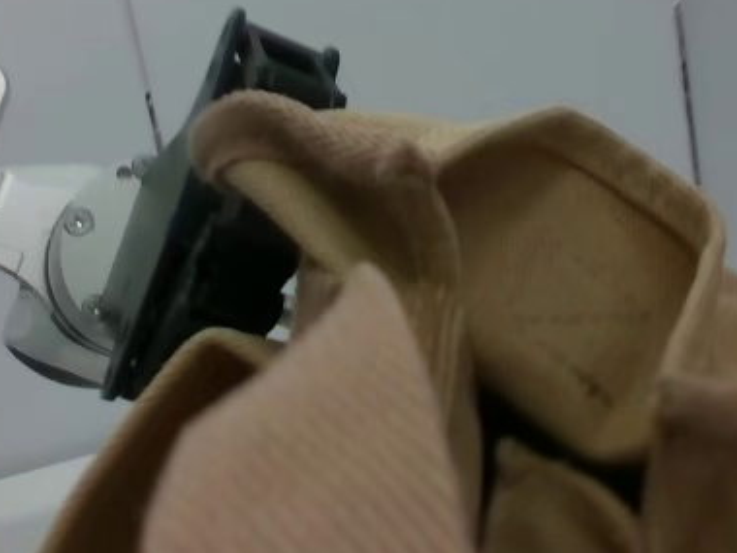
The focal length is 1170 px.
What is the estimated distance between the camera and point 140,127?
82.5 centimetres

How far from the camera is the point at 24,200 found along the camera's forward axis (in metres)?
0.351

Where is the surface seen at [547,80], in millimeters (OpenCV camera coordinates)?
(138, -151, 901)

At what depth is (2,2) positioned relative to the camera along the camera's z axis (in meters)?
0.783

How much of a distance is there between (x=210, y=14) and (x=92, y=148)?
125mm

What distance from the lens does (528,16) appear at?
34.86 inches

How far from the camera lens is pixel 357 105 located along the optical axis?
867mm

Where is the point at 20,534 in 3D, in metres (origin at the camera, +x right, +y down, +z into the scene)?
(-0.211, 0.157, 0.726)

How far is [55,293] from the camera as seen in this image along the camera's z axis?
0.343 meters

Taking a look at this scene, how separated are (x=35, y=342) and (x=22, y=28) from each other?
15.48 inches

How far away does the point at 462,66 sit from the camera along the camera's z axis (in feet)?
2.888

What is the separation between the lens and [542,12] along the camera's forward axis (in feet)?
2.911

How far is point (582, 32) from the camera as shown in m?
0.900

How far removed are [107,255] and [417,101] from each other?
0.578 m

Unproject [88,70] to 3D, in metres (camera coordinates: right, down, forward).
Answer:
(-0.191, -0.141, 0.807)
